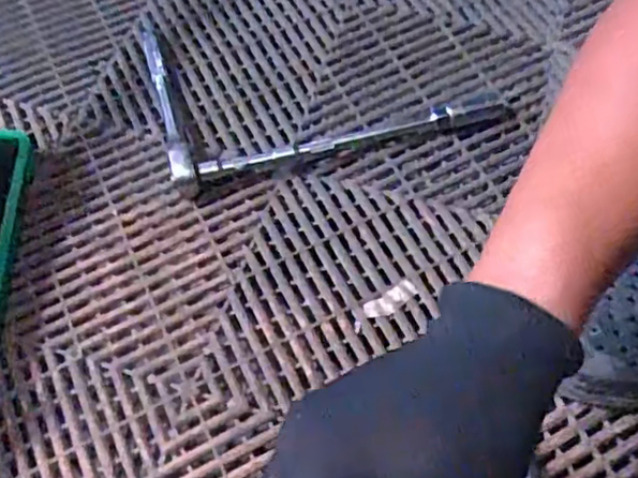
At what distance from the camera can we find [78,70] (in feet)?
2.15

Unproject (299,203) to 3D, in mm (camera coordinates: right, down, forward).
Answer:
(-16, -30, 581)

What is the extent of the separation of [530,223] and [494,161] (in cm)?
30.6

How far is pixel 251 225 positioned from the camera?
0.57 meters

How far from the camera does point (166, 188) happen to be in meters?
0.59

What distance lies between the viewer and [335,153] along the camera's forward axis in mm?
591

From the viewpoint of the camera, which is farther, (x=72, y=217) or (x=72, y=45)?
(x=72, y=45)

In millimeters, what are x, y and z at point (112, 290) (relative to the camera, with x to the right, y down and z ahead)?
(-160, 40, 545)

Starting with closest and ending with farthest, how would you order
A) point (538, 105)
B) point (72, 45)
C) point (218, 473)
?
point (218, 473) → point (538, 105) → point (72, 45)

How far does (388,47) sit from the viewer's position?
642 millimetres

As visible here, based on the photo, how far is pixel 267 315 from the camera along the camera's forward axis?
530 millimetres

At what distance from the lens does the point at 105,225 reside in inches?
22.54

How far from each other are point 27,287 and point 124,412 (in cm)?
13.3

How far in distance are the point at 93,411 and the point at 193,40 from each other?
1.174 ft

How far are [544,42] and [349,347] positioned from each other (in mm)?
351

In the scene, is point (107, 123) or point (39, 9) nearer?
point (107, 123)

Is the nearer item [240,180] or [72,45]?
[240,180]

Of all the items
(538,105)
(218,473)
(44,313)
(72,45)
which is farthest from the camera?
(72,45)

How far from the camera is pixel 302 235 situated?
56.1cm

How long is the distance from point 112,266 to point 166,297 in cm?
5.4

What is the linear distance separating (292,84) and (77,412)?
0.33 metres

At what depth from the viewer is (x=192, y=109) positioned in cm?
62.7

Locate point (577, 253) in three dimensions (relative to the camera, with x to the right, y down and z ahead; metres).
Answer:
(0.101, 0.006, 0.269)
